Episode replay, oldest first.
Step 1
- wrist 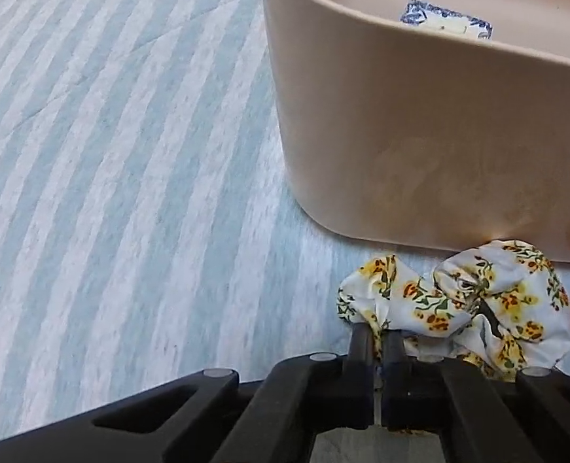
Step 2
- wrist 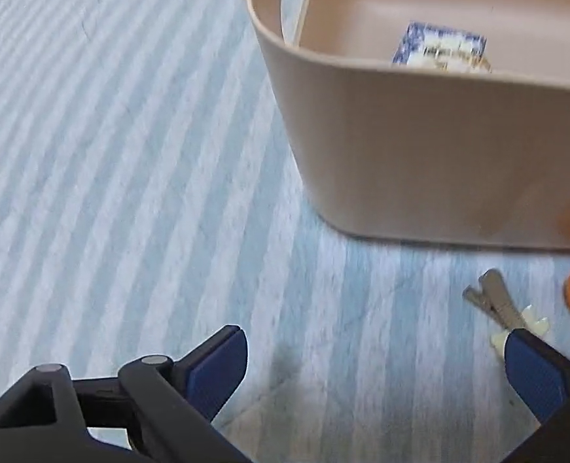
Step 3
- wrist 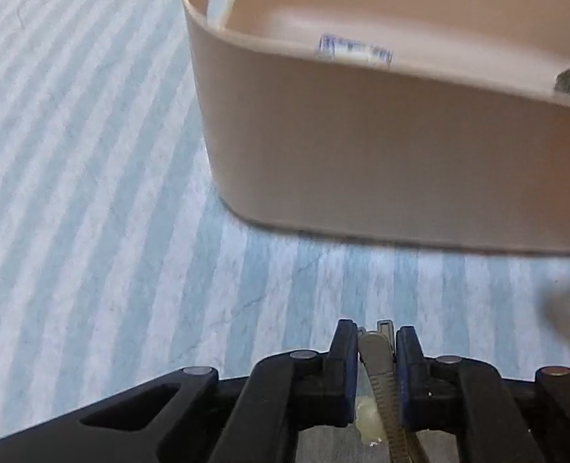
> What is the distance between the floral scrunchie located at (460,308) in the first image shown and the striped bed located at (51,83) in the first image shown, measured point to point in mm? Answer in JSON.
{"value_mm": 224}
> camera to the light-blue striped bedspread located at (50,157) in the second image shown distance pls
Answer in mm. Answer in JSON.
{"value_mm": 273}
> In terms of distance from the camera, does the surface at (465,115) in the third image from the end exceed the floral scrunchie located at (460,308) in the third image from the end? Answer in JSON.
{"value": false}
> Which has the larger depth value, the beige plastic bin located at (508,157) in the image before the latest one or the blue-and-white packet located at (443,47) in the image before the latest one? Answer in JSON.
{"value": "blue-and-white packet"}
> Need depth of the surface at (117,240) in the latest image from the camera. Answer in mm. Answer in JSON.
{"value_mm": 228}
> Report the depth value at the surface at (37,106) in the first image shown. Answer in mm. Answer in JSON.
{"value_mm": 224}
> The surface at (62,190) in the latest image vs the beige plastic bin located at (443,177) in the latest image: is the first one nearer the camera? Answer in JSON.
{"value": false}
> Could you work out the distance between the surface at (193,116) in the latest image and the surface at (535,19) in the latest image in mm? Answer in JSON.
{"value_mm": 252}
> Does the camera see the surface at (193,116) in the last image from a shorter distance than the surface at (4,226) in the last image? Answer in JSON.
{"value": false}
